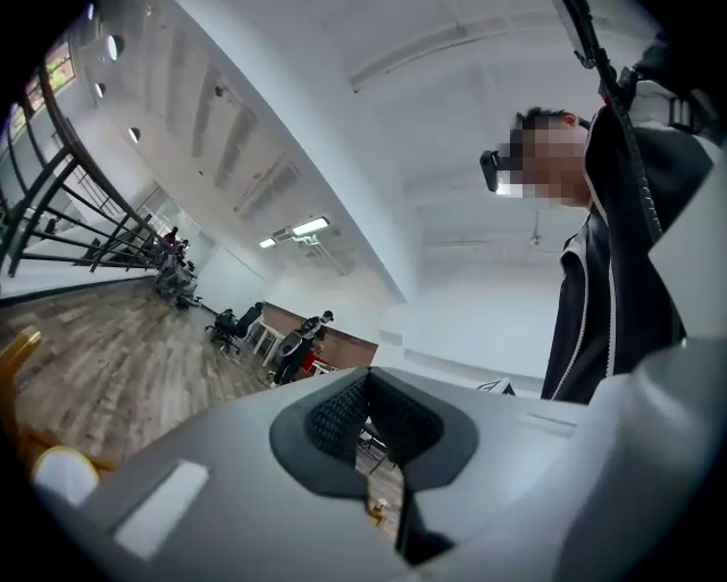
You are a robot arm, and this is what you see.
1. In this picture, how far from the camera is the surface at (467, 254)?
I'd say 2.51 meters.
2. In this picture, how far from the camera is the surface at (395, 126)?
I'd say 1.67 meters.
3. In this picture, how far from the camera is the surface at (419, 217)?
I'd say 2.59 meters.
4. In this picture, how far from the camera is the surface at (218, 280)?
I'd say 4.49 meters.
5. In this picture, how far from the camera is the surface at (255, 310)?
I'd say 3.35 meters.
